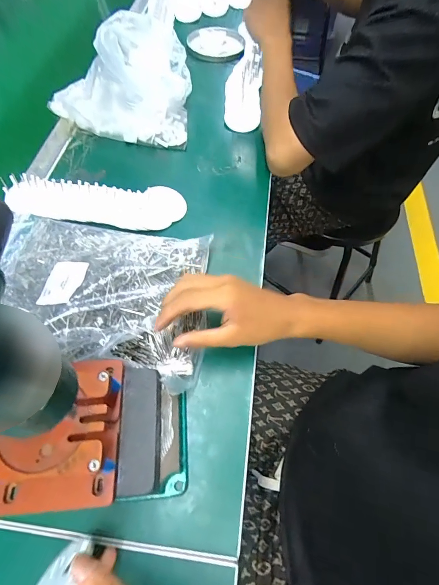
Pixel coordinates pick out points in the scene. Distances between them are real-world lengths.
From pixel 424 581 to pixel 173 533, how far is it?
193 millimetres

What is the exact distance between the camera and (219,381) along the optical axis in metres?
0.35

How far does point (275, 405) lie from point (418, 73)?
491mm

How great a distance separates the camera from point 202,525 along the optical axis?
0.936ft

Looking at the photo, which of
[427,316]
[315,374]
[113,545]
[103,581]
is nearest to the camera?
[103,581]

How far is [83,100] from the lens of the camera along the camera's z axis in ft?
1.74

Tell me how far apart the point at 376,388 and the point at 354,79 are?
1.292ft

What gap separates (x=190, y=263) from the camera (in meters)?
0.41

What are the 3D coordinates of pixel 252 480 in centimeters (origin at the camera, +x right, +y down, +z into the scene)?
(5.3, 29.5, 49.7)

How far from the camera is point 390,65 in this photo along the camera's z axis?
39.9cm

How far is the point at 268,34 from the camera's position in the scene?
0.54m

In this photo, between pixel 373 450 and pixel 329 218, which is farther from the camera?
pixel 329 218

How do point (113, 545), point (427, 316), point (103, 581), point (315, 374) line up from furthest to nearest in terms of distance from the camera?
point (315, 374)
point (427, 316)
point (113, 545)
point (103, 581)

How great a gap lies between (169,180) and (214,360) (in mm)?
335

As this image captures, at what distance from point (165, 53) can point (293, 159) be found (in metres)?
0.34

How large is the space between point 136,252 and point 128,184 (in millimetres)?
179

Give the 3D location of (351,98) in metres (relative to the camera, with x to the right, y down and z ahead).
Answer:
(0.175, -0.257, 0.427)

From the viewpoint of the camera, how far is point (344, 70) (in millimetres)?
418

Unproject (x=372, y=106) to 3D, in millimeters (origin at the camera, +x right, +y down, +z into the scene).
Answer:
(205, -249, 433)

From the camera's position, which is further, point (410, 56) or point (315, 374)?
point (315, 374)

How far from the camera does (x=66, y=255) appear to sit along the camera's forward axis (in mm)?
401

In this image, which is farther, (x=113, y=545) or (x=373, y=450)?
(x=373, y=450)

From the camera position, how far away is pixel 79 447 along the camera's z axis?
8.59 inches
